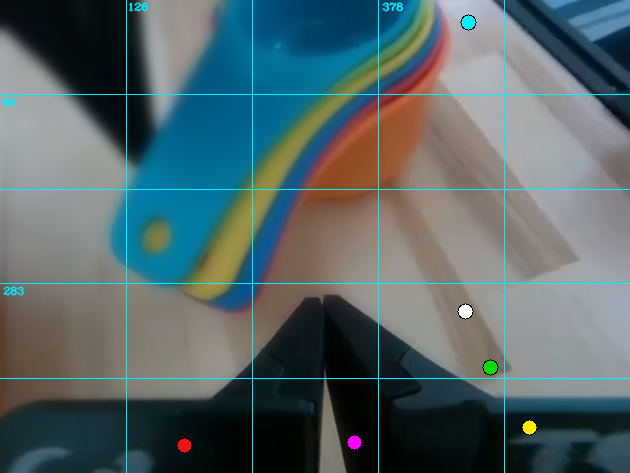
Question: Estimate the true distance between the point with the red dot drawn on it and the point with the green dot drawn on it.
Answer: The direct distance between the point with the red dot drawn on it and the point with the green dot drawn on it works out to 14.0 centimeters.

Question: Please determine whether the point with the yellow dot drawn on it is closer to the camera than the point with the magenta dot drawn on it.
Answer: Yes.

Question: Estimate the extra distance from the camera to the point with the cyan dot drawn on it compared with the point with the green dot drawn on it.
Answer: The camera's distance to the point with the cyan dot drawn on it is greater than its distance to the point with the green dot drawn on it by 10.2 centimeters.

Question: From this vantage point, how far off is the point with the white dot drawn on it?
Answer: The distance from the camera to the point with the white dot drawn on it comes out to 16.2 centimeters.

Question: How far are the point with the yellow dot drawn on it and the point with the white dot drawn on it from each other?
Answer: From the point with the yellow dot drawn on it to the point with the white dot drawn on it it is 13.1 centimeters.

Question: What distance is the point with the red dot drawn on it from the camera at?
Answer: The distance from the camera to the point with the red dot drawn on it comes out to 3.5 centimeters.

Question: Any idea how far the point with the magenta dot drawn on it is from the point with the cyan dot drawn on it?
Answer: distance from the point with the magenta dot drawn on it to the point with the cyan dot drawn on it is roughly 25.4 centimeters

